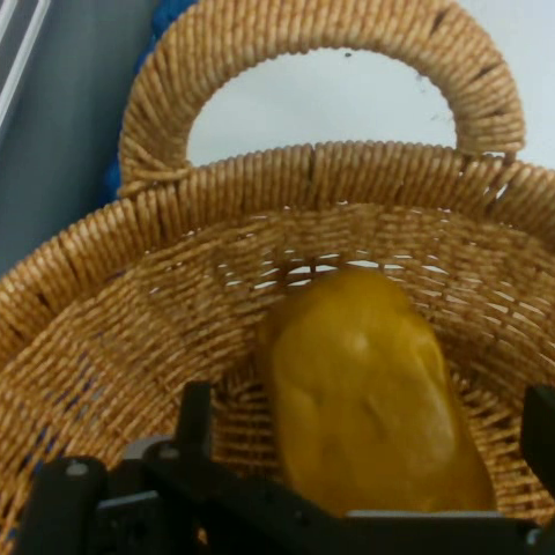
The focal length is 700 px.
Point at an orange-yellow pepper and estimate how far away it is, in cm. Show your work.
Pixel: (369, 392)
Edge pixels: (275, 443), (450, 376)
Size in the image = √((450 - 275)² + (443 - 376)²) = 187 px
Real size ≈ 5.0 cm
Depth = focal length · real size / size in the image = 700 · 5.0 / 187 = 18.7 cm
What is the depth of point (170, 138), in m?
0.18
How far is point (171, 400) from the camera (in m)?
0.23
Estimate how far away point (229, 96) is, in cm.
31.0
